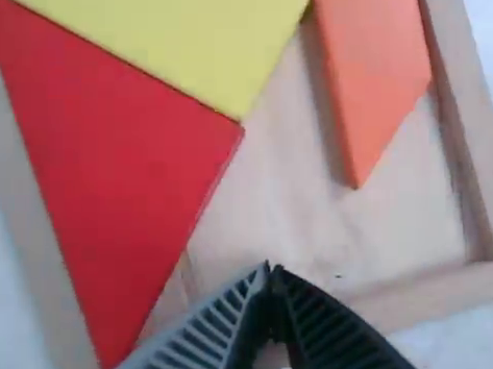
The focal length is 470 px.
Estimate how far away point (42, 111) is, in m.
0.111
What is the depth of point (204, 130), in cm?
11.4
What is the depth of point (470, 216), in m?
0.127
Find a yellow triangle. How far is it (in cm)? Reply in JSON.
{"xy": [204, 17], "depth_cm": 11.6}
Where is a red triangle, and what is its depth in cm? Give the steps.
Location: (129, 155)
Edges: (37, 181), (224, 116)
Size in the image = sqrt((224 - 37)**2 + (181 - 116)**2) = 198 px
Physical size ~ 4.6 cm
Distance from the camera = focal length * physical size / size in the image = 470 * 4.6 / 198 = 10.9 cm
